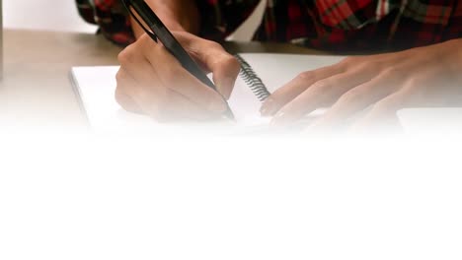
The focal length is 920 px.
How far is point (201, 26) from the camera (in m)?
1.003
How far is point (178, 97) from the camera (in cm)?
69.5
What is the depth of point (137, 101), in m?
0.709
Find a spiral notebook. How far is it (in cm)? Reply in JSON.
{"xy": [239, 102], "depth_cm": 73.1}
